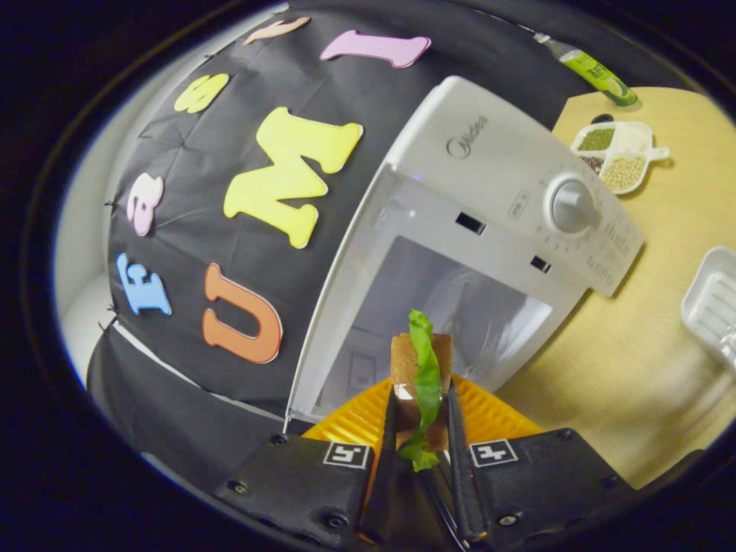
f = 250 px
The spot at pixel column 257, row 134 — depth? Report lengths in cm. 52 centimetres
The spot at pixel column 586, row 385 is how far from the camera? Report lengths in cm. 15 centimetres
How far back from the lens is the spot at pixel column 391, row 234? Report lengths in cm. 16 centimetres
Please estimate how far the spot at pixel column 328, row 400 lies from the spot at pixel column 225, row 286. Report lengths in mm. 555 millimetres
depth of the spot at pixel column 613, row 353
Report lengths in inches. 5 inches
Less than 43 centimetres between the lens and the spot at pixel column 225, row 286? no
